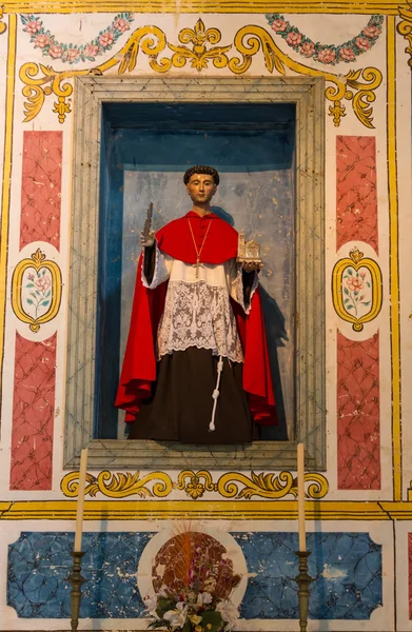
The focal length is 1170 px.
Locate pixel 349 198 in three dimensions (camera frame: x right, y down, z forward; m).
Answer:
(0.69, -0.56, 5.59)

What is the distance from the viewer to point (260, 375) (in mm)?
5500

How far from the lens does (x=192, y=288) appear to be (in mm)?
5613

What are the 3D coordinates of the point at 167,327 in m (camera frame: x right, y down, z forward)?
(-0.19, 0.05, 5.58)

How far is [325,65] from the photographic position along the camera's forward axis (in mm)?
5711

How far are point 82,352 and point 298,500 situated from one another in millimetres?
1255

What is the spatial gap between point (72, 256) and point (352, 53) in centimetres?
170

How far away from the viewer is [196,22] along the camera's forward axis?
18.9 feet

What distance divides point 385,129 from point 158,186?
1.22 meters

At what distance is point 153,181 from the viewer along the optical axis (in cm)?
610

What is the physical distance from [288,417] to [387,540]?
854 millimetres

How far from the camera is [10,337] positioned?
545 cm

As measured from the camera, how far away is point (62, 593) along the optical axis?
5152 mm

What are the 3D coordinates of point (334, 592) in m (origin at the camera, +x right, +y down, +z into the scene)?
(0.57, 1.22, 5.16)

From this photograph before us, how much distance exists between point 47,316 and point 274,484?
4.30 ft

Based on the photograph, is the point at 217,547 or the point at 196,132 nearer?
the point at 217,547

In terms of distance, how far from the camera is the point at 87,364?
5426 millimetres

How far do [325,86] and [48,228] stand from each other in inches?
59.3

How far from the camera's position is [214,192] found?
228 inches
